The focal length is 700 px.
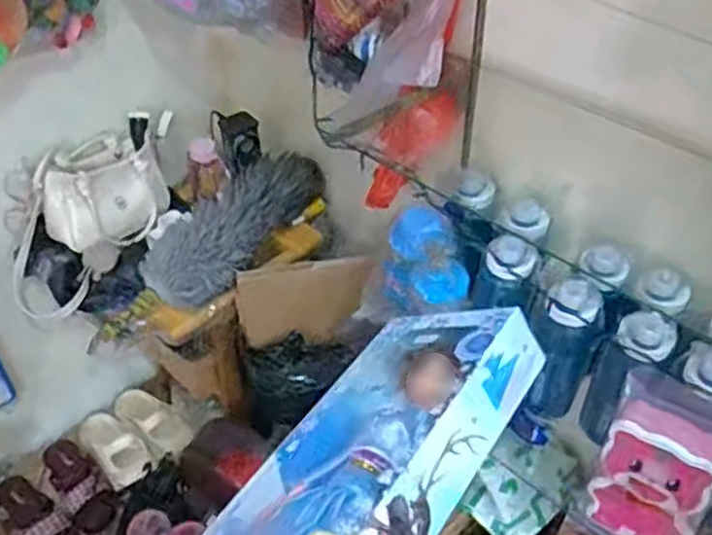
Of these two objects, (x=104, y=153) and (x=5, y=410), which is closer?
(x=104, y=153)

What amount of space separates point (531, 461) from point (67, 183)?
909 millimetres

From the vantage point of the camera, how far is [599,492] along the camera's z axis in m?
0.84

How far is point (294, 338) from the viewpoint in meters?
1.28

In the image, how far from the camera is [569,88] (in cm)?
95.2

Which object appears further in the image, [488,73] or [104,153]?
[104,153]

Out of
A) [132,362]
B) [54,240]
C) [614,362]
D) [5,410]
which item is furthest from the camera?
[132,362]

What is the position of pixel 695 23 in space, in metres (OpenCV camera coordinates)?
(0.404, -0.289, 0.837)

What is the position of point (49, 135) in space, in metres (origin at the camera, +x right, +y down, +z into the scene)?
(-0.548, -0.235, 1.254)

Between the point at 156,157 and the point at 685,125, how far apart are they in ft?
3.01

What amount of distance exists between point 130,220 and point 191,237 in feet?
0.52

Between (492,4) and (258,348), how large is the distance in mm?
706

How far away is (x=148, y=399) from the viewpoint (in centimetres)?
170.4

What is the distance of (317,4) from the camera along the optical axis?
0.94m

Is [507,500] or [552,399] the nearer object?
[552,399]

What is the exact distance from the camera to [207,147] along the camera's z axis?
125.1cm

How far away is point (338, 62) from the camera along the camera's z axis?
1018 mm

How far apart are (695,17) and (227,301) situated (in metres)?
0.83

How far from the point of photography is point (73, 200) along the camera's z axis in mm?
1220

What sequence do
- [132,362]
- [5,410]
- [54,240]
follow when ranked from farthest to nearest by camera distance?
[132,362], [5,410], [54,240]

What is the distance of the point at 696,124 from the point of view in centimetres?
87.7

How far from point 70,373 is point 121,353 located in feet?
0.43

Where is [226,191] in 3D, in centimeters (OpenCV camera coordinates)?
(-23.4, -13.8, 127.3)
